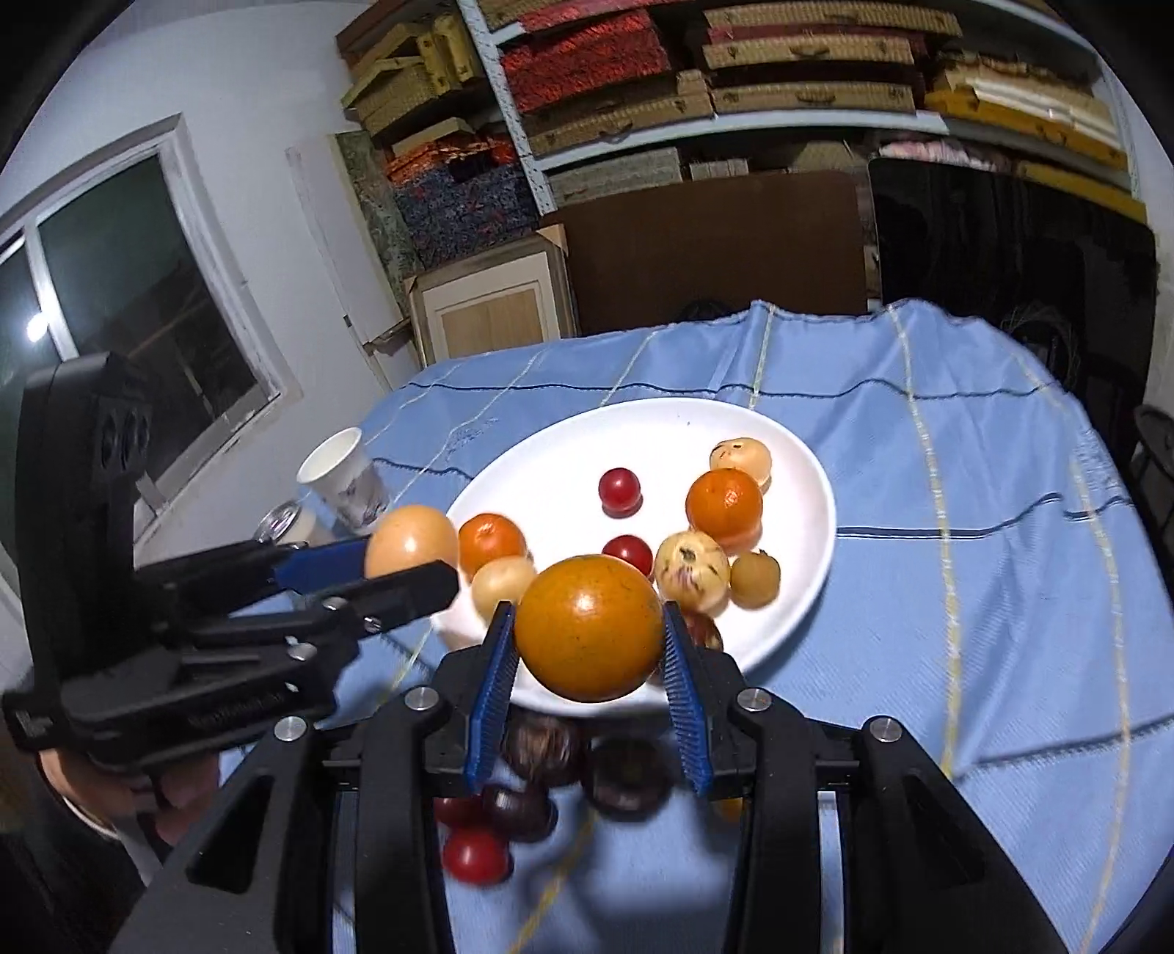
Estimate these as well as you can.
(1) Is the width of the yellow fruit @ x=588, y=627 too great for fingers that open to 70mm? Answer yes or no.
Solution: No.
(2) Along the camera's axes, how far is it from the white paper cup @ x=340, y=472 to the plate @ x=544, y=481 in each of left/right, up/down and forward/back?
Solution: Right 181mm; down 10mm; forward 4mm.
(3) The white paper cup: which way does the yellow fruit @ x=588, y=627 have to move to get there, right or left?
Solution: Left.
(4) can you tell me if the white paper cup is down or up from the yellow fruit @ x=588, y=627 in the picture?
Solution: Up.
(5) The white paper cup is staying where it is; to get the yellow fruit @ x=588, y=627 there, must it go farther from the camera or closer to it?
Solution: Farther.
